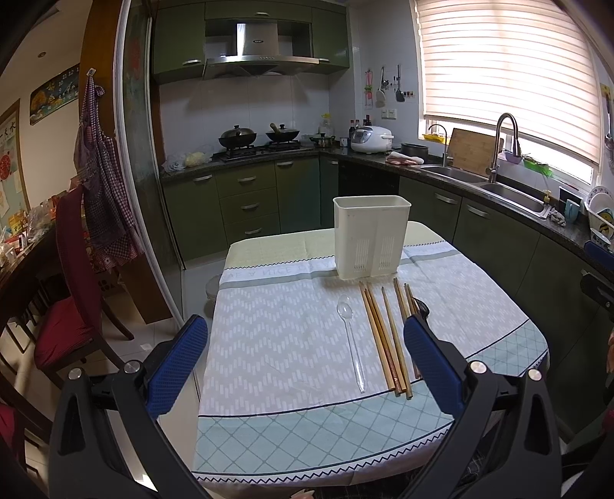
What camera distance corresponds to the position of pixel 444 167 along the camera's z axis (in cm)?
124.0

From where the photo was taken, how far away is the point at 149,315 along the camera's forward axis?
1.256 meters

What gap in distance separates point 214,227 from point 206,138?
87.4cm

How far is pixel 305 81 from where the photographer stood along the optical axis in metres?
1.999

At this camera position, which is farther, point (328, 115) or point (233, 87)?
point (328, 115)

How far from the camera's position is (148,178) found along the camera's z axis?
1168mm

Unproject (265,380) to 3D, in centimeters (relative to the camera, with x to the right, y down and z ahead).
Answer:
(-5.5, 17.9, 29.2)

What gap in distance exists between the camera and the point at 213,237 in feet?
5.905

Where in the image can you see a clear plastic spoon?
(351, 338)

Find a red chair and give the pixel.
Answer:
(73, 269)

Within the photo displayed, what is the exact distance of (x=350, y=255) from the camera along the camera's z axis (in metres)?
0.449

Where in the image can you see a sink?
(510, 196)

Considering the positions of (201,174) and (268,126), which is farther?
(268,126)

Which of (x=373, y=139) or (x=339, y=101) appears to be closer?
(x=373, y=139)

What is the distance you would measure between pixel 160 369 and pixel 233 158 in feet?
6.105

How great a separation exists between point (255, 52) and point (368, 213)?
197.9cm

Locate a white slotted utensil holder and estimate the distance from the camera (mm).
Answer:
(370,237), 432 mm

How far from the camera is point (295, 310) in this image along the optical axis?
413 mm

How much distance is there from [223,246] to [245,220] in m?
0.286

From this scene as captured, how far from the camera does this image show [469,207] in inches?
33.02

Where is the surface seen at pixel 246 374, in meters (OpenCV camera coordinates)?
(-0.084, 0.176, 0.298)
